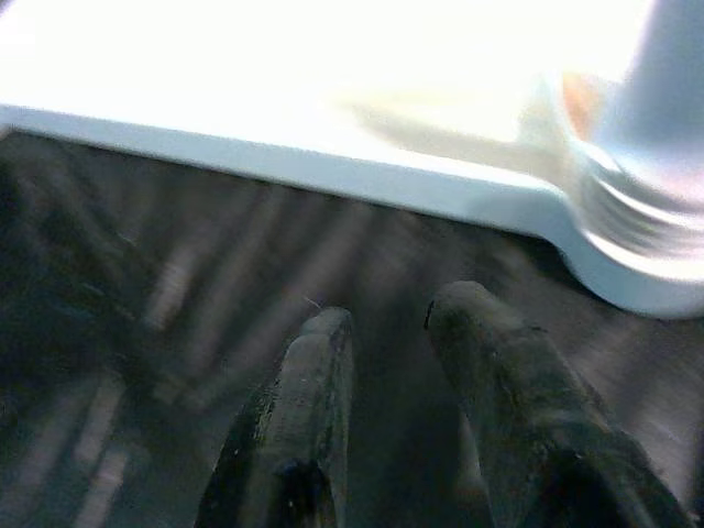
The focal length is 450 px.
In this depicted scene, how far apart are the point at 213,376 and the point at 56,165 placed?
18.2 centimetres

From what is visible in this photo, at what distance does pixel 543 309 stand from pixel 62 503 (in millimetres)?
187

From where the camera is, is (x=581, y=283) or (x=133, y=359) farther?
(x=133, y=359)

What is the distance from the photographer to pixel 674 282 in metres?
0.116

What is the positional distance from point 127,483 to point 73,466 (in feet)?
0.092

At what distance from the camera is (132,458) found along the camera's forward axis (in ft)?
0.540

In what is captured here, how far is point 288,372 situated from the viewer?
0.226ft

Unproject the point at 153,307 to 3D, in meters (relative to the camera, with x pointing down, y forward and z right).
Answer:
(0.018, 0.190, -0.087)

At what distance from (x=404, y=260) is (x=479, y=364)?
89 millimetres

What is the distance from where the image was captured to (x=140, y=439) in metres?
0.167

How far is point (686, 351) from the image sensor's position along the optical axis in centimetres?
12.2

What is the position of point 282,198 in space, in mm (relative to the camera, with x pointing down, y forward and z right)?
(-29, 193, -32)

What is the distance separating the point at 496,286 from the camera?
145mm

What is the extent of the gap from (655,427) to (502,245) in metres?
0.067

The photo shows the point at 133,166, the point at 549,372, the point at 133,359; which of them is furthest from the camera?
the point at 133,166

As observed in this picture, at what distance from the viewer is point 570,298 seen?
135mm

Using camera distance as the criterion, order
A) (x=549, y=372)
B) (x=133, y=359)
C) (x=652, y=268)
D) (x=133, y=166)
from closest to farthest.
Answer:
(x=549, y=372) → (x=652, y=268) → (x=133, y=359) → (x=133, y=166)

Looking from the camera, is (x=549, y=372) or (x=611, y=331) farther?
(x=611, y=331)

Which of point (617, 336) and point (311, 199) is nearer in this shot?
point (617, 336)

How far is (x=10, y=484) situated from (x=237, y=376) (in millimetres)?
106

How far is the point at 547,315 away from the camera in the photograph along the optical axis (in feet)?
0.444

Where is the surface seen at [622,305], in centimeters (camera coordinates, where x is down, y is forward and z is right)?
(1.2, 12.9, 7.7)

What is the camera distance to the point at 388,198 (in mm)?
166
